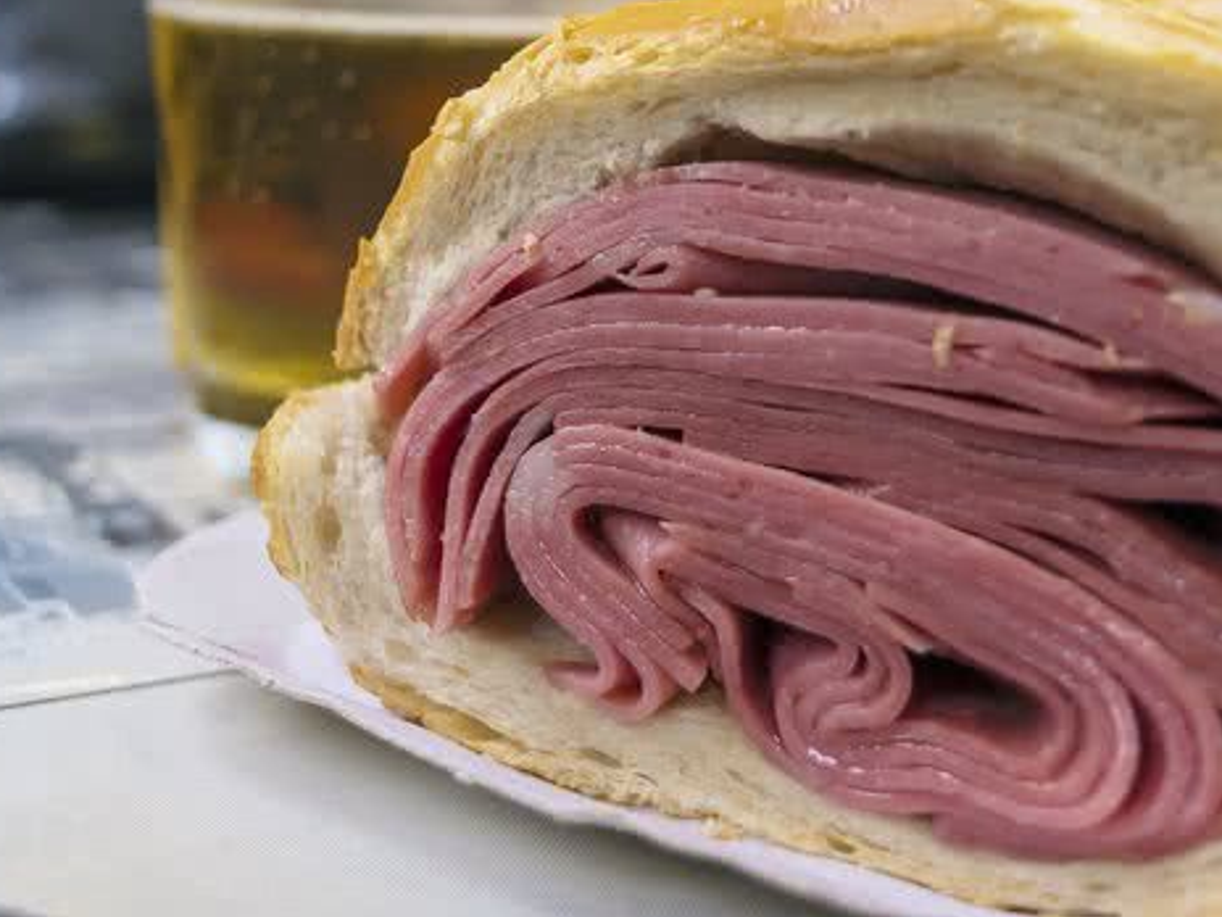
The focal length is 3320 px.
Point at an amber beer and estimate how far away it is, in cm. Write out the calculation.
Pixel: (288, 169)
Edges: (198, 396), (351, 11)
Apparent span = sqrt((351 - 198)^2 + (396 - 11)^2) = 414 px
Real span: about 5.2 cm
Distance from the camera = focal length * real span / apparent span = 3320 * 5.2 / 414 = 41.7 cm
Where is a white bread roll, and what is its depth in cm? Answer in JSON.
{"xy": [1046, 138], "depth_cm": 28.4}
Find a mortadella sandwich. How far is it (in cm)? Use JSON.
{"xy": [994, 409], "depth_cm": 29.1}
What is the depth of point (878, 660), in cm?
30.0
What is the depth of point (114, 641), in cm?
35.1
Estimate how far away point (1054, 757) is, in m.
0.29
